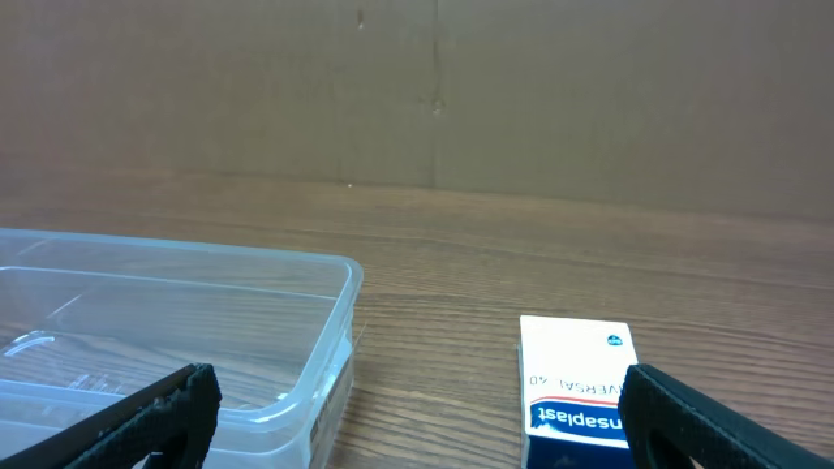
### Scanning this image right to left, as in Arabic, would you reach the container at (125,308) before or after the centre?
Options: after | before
after

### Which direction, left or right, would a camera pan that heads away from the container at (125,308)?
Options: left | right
right

